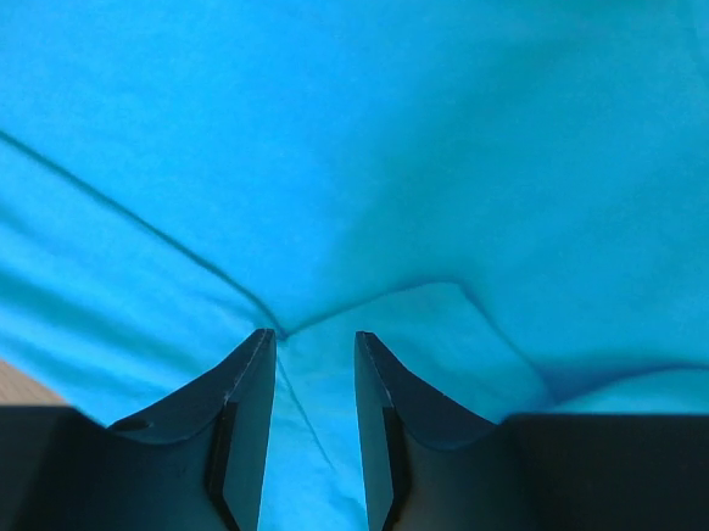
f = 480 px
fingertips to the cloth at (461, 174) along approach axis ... 6.3 centimeters
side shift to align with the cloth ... 5.5 centimeters right
